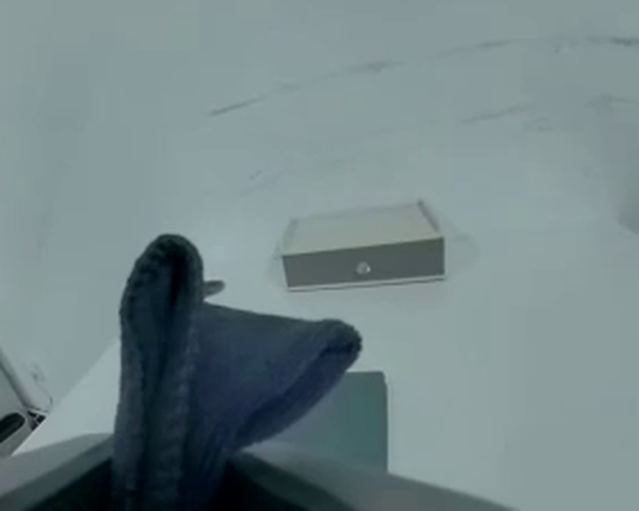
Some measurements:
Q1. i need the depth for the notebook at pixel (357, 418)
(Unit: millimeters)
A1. Looks like 304 mm.

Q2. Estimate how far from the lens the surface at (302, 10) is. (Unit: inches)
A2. I'd estimate 19.0 in.

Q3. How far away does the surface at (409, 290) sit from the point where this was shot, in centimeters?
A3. Depth: 50.6 cm.

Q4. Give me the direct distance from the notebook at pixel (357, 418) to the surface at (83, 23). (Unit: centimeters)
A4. Just about 75.9 cm.

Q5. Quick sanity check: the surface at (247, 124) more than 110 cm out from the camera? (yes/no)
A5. no

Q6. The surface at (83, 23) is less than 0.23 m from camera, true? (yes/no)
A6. no

